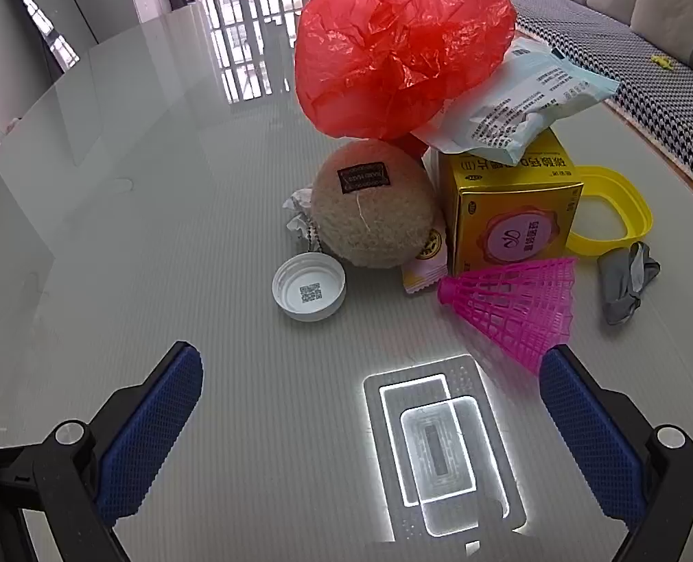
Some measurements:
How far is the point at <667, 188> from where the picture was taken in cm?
24.9 centimeters

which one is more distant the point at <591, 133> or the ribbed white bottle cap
The point at <591, 133>

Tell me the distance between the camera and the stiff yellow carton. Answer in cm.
19.9 centimeters

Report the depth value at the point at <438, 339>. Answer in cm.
21.4 centimeters

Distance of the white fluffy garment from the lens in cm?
White fluffy garment not found

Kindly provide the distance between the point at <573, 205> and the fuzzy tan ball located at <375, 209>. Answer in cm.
10.7 centimeters

